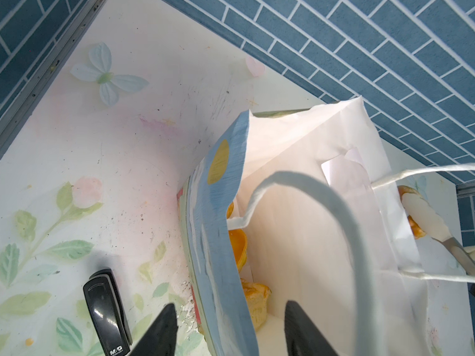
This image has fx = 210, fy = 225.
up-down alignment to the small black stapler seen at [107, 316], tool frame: Down: 16.6 cm.
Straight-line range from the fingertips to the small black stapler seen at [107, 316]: 25.3 cm.
